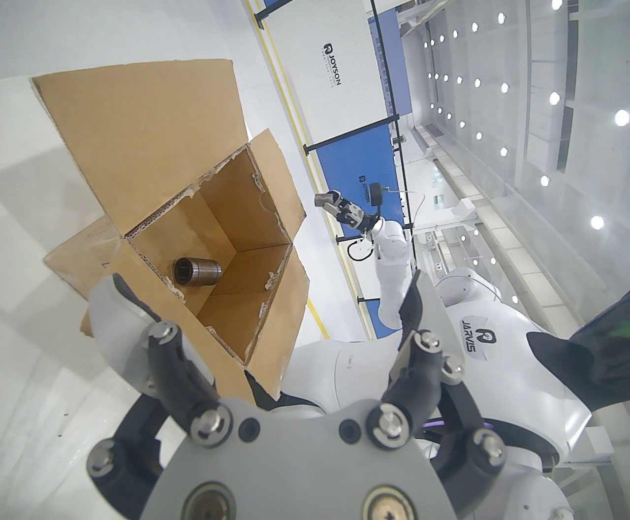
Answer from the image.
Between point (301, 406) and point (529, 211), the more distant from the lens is point (529, 211).
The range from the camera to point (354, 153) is 284.4 centimeters.
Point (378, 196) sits 60.3 centimeters from the camera.
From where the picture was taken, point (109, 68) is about 16.1 centimeters away.
